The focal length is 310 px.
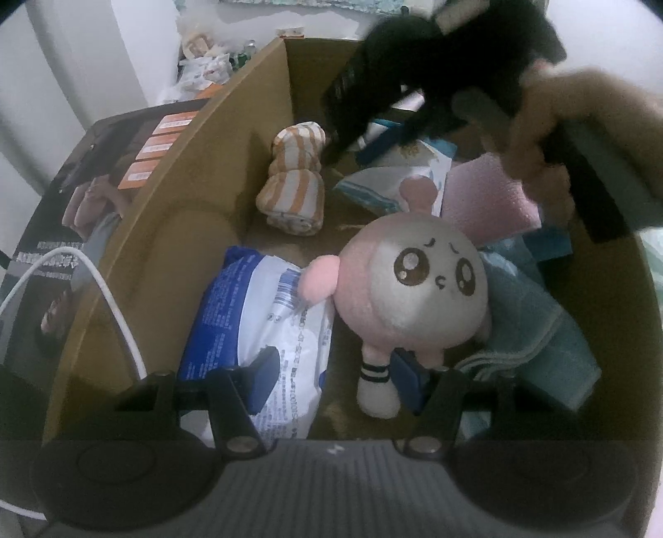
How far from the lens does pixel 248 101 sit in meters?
0.192

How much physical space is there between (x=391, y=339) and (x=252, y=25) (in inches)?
68.81

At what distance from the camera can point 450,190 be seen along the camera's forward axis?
0.751 ft

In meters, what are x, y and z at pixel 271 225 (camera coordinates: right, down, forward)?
(-0.055, -0.043, 0.242)

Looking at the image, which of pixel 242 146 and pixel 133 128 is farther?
pixel 133 128

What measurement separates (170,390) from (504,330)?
0.575 feet

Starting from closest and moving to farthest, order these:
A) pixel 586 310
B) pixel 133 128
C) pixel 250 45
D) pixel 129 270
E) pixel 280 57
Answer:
pixel 129 270
pixel 586 310
pixel 280 57
pixel 133 128
pixel 250 45

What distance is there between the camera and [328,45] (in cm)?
21.8

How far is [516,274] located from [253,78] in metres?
0.232

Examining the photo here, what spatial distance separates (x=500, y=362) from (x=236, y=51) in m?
1.664

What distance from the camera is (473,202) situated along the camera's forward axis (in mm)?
210

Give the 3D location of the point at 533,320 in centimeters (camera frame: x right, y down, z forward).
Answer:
(11.4, 2.4, 15.7)

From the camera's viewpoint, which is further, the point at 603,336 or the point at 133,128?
the point at 133,128

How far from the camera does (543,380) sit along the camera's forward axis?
0.143 meters

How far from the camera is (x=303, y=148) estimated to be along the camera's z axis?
9.30 inches

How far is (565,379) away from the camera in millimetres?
135

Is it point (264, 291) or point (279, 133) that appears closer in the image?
point (264, 291)

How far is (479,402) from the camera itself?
0.083 meters

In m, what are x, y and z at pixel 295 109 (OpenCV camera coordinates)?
(-0.045, -0.173, 0.281)

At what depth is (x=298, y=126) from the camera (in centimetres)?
24.9

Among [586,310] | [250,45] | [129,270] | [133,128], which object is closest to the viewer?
[129,270]

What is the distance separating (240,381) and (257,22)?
176.9cm

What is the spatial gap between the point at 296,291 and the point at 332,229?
0.085 meters
